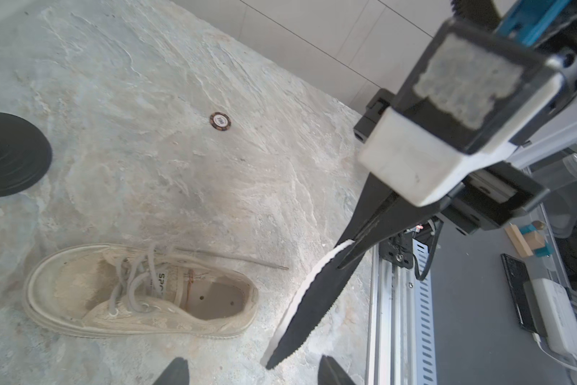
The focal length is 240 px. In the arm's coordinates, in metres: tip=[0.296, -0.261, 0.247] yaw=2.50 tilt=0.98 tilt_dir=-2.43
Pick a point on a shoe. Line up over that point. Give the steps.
Shoe: pixel (101, 290)
Going straight down, the gripper lands at: (197, 362)
Gap right in the picture ≈ -0.111 m
Gap up in the picture ≈ 0.064 m
Picture right, in the arm's axes = (cos(yaw), sin(yaw)) = (cos(2.50), sin(2.50)) = (-0.801, 0.598)
Picture up, in the arm's axes = (-sin(yaw), cos(yaw)) = (-0.598, -0.801)
Move = gap right * picture right + gap up * picture up = -0.111 * (-0.801, 0.598) + 0.064 * (-0.598, -0.801) = (0.051, -0.118) m
New position = tip + move = (0.296, -0.261) + (0.051, -0.118) = (0.347, -0.379) m
Length of the move = sqrt(0.051^2 + (-0.118)^2) = 0.129 m
Lined up before the move (within 0.02 m)? 0.129 >= 0.02, so no
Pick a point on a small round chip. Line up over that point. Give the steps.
Small round chip: pixel (220, 122)
Going straight down, the gripper lands at: (197, 362)
Gap right in the picture ≈ 0.003 m
Gap up in the picture ≈ 0.368 m
Picture right, in the arm's axes = (cos(yaw), sin(yaw)) = (cos(2.50), sin(2.50)) = (-0.801, 0.598)
Picture up, in the arm's axes = (-sin(yaw), cos(yaw)) = (-0.598, -0.801)
Move = gap right * picture right + gap up * picture up = 0.003 * (-0.801, 0.598) + 0.368 * (-0.598, -0.801) = (-0.222, -0.293) m
New position = tip + move = (0.296, -0.261) + (-0.222, -0.293) = (0.074, -0.554) m
Length of the move = sqrt((-0.222)^2 + (-0.293)^2) = 0.368 m
Lined up before the move (within 0.02 m)? 0.368 >= 0.02, so no
